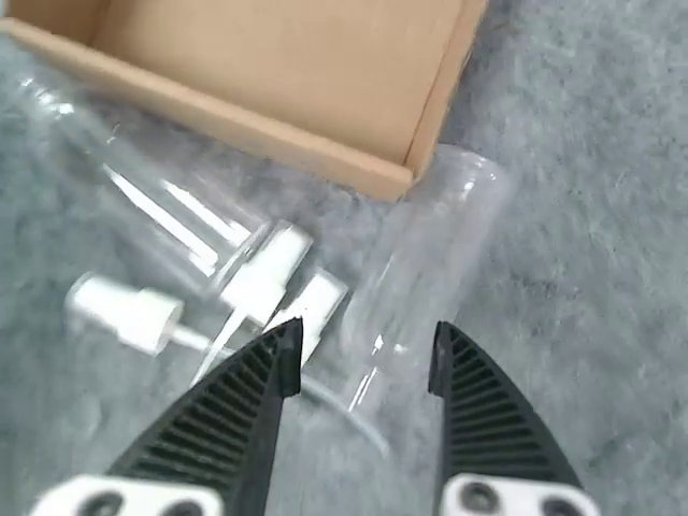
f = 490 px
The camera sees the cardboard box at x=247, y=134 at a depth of 19.3 centimetres.
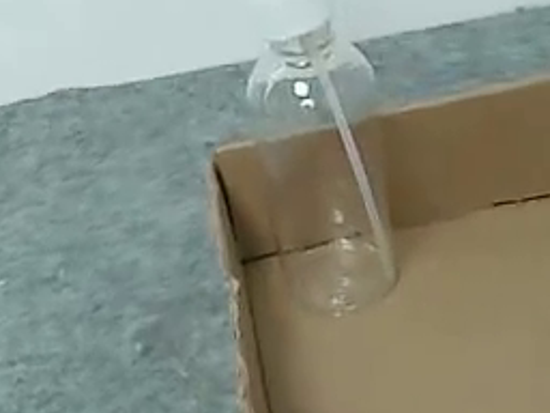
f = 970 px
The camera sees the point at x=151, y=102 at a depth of 56.7 centimetres.
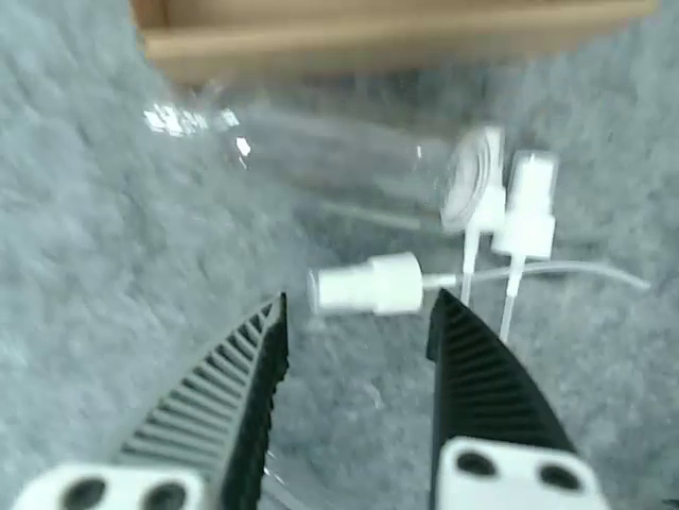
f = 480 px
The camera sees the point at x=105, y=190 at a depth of 16.9 centimetres.
